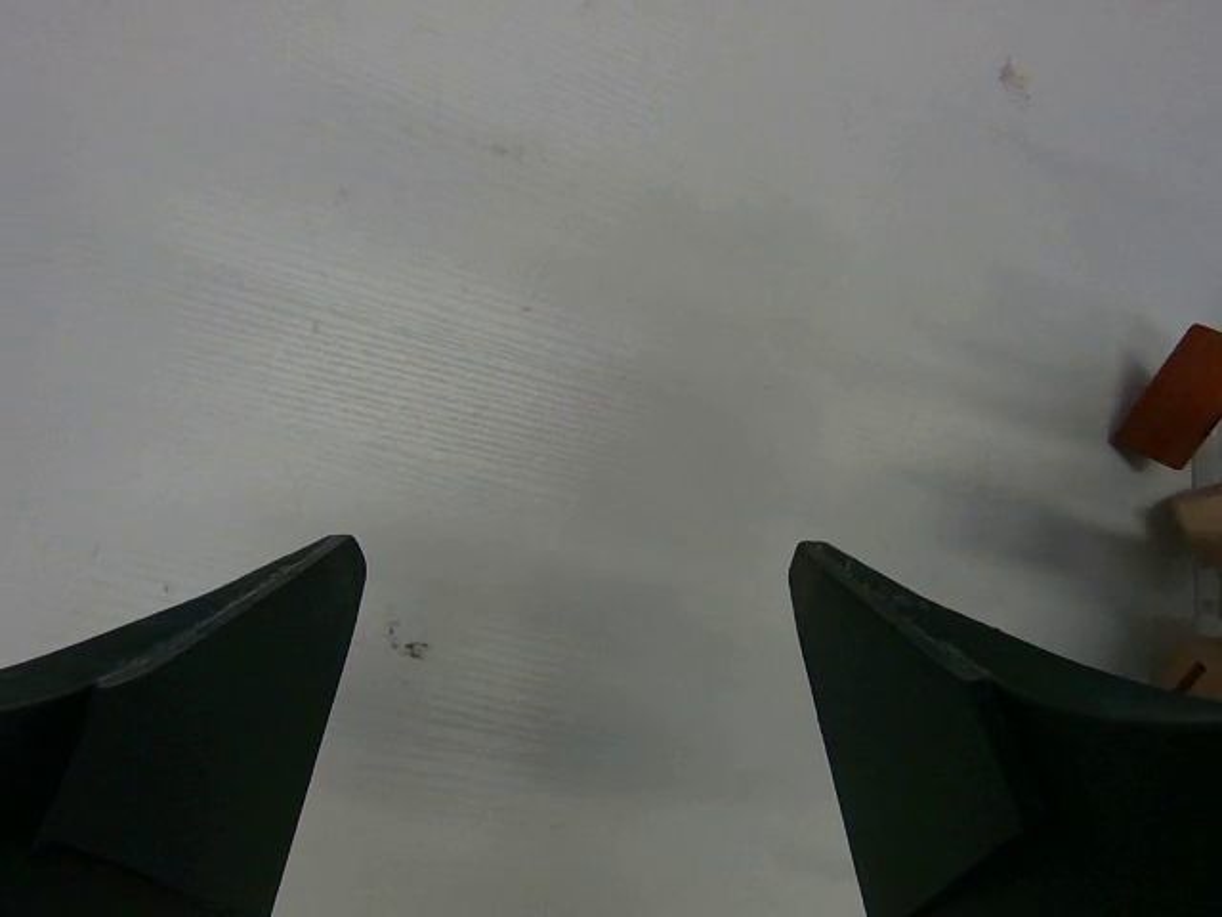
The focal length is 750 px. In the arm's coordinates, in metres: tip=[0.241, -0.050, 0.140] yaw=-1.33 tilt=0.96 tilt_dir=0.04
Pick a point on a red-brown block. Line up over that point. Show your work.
Red-brown block: pixel (1169, 398)
Spot straight below the gripper: (495, 535)
Gap right in the image ≈ 0.290 m
Gap up in the image ≈ 0.058 m
Image right, in the arm's axes = (cos(yaw), sin(yaw)) = (cos(-1.33), sin(-1.33)) = (0.238, -0.971)
Image up, in the arm's axes = (-sin(yaw), cos(yaw)) = (0.971, 0.238)
Move = gap right × image right + gap up × image up = 0.290 × (0.238, -0.971) + 0.058 × (0.971, 0.238) = (0.125, -0.268) m
Goal = tip + move = (0.241, -0.050) + (0.125, -0.268) = (0.366, -0.318) m
Distance to move = √(0.125² + (-0.268)²) = 0.296 m
Lined up already (within 0.02 m)? 0.296 ≥ 0.02, so no
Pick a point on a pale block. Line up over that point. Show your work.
Pale block: pixel (1200, 526)
Spot straight below the gripper: (495, 535)
Gap right in the image ≈ 0.314 m
Gap up in the image ≈ 0.002 m
Image right, in the arm's axes = (cos(yaw), sin(yaw)) = (cos(-1.33), sin(-1.33)) = (0.238, -0.971)
Image up, in the arm's axes = (-sin(yaw), cos(yaw)) = (0.971, 0.238)
Move = gap right × image right + gap up × image up = 0.314 × (0.238, -0.971) + 0.002 × (0.971, 0.238) = (0.077, -0.304) m
Goal = tip + move = (0.241, -0.050) + (0.077, -0.304) = (0.318, -0.354) m
Distance to move = √(0.077² + (-0.304)²) = 0.314 m
Lined up already (within 0.02 m)? 0.314 ≥ 0.02, so no
